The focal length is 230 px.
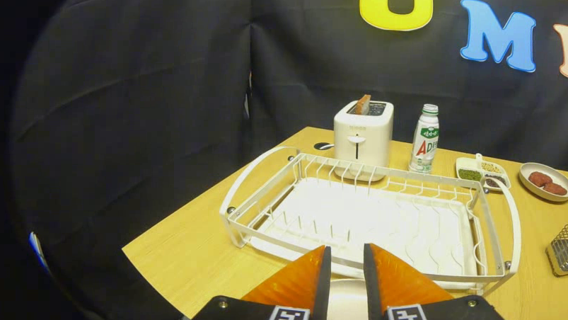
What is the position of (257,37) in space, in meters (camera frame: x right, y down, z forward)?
(-0.152, -0.582, 0.860)

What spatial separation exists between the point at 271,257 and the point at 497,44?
0.999 metres

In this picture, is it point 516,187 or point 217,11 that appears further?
point 217,11

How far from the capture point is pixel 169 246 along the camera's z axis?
0.351 meters

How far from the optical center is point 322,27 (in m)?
0.742

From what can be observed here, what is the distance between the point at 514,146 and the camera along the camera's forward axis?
0.553 metres

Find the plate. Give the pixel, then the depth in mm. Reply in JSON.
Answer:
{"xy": [347, 310], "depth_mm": 207}

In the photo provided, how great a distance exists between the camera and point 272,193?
1.525 ft

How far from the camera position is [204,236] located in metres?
0.377

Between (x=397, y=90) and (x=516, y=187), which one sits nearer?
(x=516, y=187)

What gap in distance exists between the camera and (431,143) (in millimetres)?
424

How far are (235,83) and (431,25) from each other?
796 millimetres

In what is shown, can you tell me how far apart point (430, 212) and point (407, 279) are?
0.331 meters

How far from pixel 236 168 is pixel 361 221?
2.423ft

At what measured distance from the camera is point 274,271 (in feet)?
0.958

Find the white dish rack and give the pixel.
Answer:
[487, 226]

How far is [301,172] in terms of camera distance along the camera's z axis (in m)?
0.510

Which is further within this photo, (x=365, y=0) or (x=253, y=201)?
(x=365, y=0)

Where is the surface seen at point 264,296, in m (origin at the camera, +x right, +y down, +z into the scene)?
(-0.014, 0.069, 0.088)
